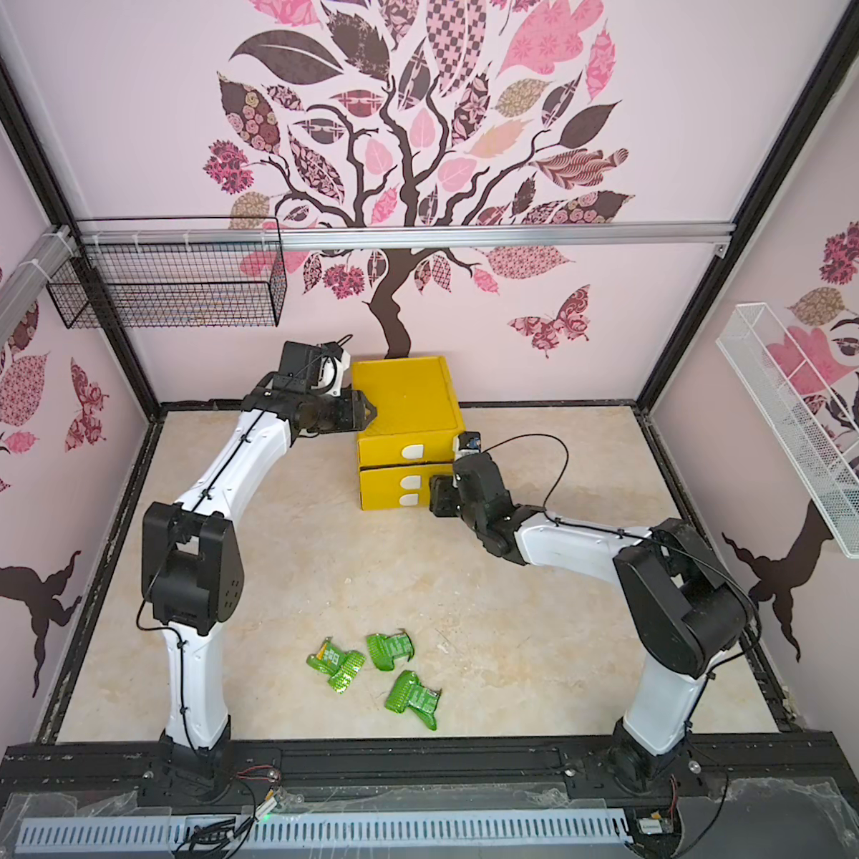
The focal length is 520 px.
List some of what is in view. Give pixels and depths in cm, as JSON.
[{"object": "white slotted cable duct", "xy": [187, 835], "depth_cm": 73.1}, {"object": "black base frame", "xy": [778, 796], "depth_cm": 73.3}, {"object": "black wire basket", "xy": [119, 274], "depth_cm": 106.7}]
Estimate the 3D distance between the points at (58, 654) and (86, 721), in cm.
16.5
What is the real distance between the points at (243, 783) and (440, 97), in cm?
106.6
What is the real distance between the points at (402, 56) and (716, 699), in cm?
109.7
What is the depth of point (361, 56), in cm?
76.9
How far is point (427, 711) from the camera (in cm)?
79.9
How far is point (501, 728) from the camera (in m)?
0.793
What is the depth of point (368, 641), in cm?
87.6
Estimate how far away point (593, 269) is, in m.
1.021
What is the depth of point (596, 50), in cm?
75.8
